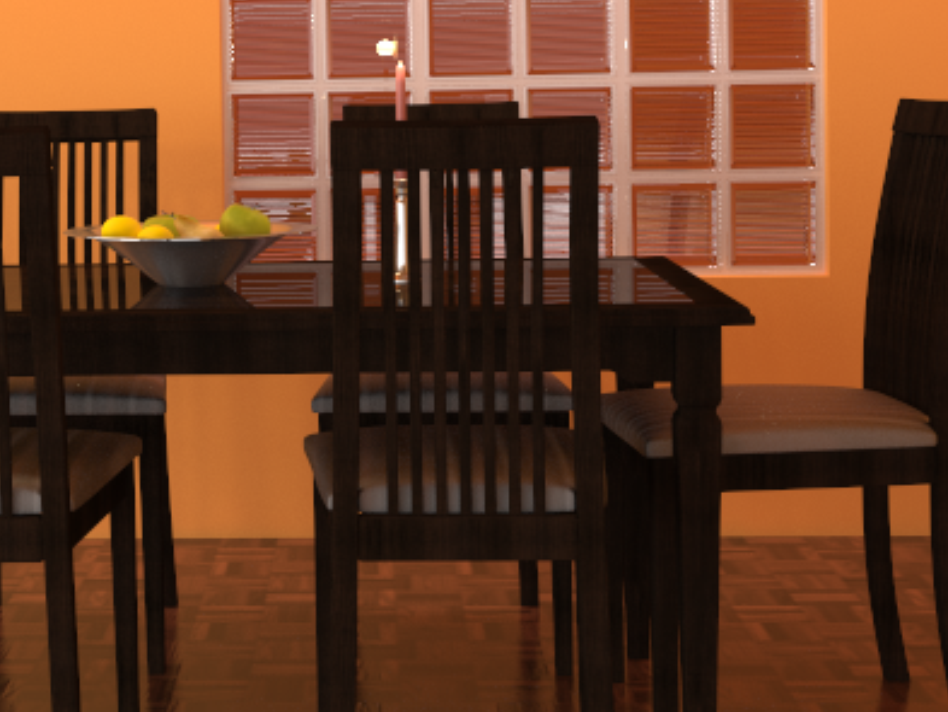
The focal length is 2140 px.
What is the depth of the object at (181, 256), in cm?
283.5
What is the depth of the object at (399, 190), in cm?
281.0
